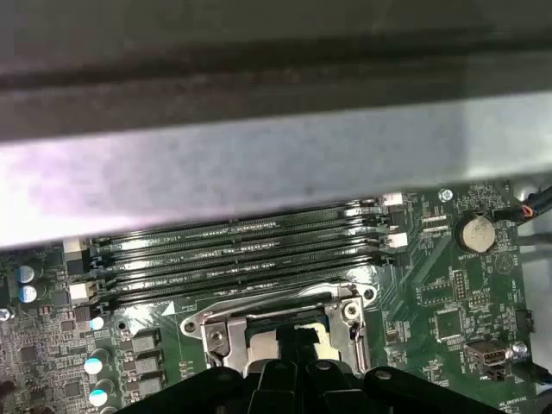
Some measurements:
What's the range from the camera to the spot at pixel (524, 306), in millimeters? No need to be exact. Estimated at 202 mm.
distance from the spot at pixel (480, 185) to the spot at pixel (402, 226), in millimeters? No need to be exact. I get 62 mm.
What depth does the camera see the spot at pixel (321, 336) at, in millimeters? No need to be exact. Close to 174 mm.
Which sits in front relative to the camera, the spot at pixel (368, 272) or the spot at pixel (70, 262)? I'd say the spot at pixel (70, 262).
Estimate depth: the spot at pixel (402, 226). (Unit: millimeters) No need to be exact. Roughly 171 mm from the viewpoint.
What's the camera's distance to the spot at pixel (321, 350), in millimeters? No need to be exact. 172 mm, roughly.
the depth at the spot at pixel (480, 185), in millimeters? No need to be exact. That's 194 mm.
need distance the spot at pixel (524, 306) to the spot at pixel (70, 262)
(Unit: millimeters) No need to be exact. Straight line: 247 mm.
